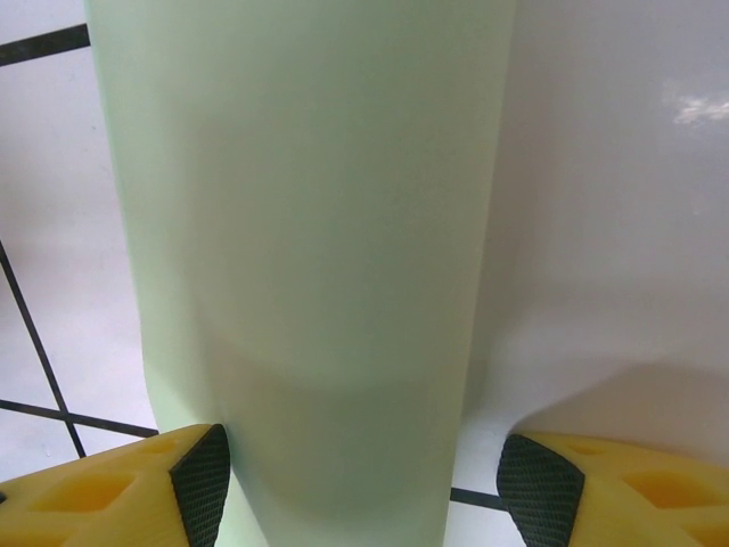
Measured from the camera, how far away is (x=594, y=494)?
0.064m

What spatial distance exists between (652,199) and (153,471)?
0.085 meters

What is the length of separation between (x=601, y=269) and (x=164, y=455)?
0.077m

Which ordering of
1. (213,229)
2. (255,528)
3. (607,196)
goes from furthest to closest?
(255,528), (213,229), (607,196)

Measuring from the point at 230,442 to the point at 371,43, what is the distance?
87 millimetres

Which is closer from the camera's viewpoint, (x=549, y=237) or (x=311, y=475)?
(x=549, y=237)

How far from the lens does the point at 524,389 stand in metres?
0.081

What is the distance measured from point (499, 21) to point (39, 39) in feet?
0.294

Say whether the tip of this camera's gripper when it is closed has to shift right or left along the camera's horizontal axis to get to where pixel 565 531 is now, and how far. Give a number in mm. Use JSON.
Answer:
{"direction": "right", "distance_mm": 31}

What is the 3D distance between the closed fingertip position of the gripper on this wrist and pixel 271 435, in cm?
2.2

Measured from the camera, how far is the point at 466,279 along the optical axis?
0.260 feet

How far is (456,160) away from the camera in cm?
7.1

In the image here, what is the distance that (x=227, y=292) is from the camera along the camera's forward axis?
90 mm

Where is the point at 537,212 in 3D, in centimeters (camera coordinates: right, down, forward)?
(2.7, -1.0, 6.9)

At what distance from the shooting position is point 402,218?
75 millimetres

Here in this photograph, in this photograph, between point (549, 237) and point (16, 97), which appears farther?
point (16, 97)

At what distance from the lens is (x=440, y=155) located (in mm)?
71

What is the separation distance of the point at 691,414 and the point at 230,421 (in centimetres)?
8.9

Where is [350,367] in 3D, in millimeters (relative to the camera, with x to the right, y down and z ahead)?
(-3, 17, 85)

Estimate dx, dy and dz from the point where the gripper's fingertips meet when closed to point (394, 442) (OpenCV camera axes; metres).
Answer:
(0.004, -0.001, -0.001)

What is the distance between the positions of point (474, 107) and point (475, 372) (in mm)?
46

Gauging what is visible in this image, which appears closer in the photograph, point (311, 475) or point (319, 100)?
point (319, 100)

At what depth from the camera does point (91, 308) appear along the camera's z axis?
11.5cm

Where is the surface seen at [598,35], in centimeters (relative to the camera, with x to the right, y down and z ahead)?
(3.1, -3.2, 5.9)

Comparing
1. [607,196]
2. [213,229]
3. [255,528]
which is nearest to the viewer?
[607,196]

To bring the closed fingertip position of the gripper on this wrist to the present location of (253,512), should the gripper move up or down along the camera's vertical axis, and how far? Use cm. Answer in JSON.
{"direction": "down", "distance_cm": 2.1}

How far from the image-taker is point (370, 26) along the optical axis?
0.212 feet
